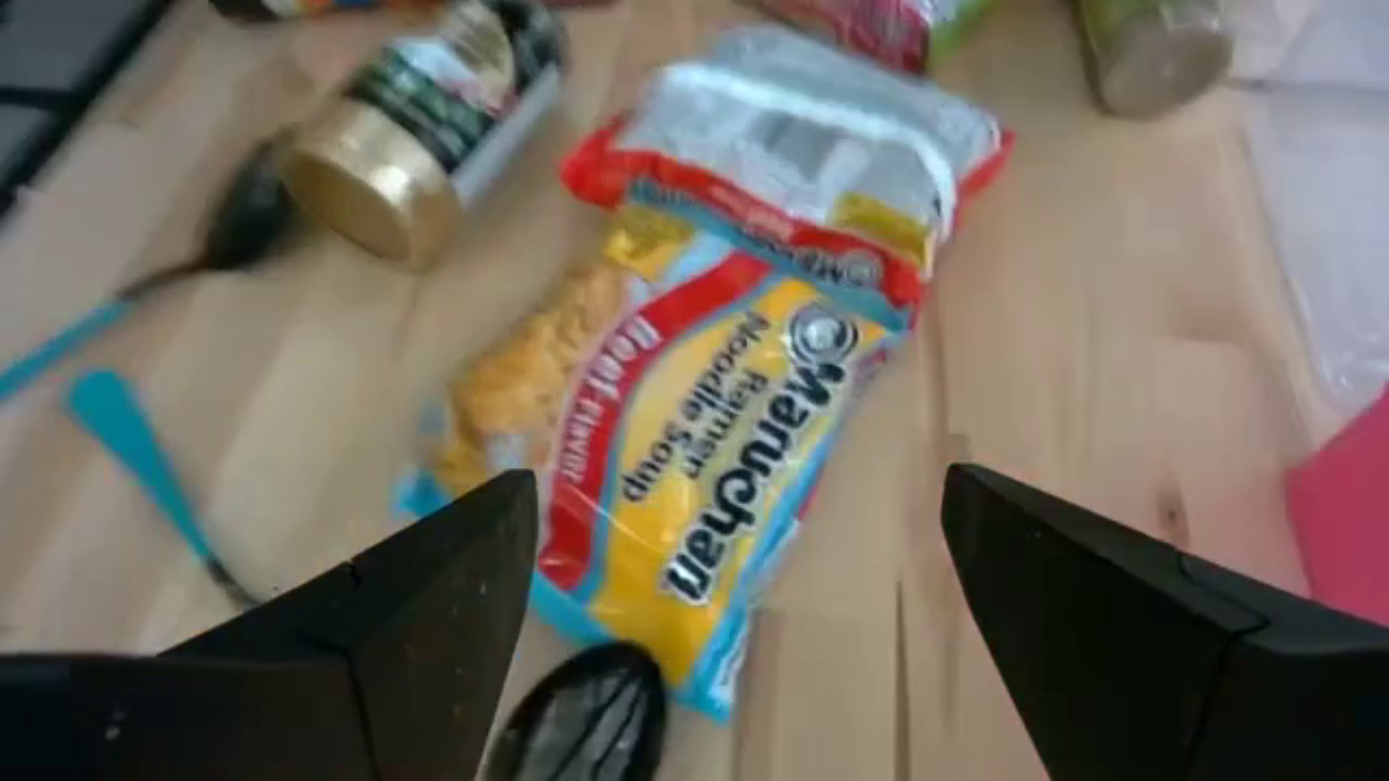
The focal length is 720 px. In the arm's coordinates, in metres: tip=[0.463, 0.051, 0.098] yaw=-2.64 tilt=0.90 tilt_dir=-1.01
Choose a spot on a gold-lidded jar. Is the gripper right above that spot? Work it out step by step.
Gold-lidded jar: pixel (424, 131)
Where the gripper would land: (761, 649)
Offset right in the image ≈ -0.107 m
Offset up in the image ≈ 0.157 m
Image right, in the arm's axes = (cos(yaw), sin(yaw)) = (cos(-2.64), sin(-2.64)) = (-0.877, -0.481)
Image up, in the arm's axes = (-sin(yaw), cos(yaw)) = (0.481, -0.877)
Move = offset right × image right + offset up × image up = -0.107 × (-0.877, -0.481) + 0.157 × (0.481, -0.877) = (0.169, -0.086) m
Goal = tip + move = (0.463, 0.051) + (0.169, -0.086) = (0.632, -0.035) m
Length of the move = √(0.169² + (-0.086)²) = 0.190 m
Lined up (within 0.02 m)? 0.190 ≥ 0.02, so no
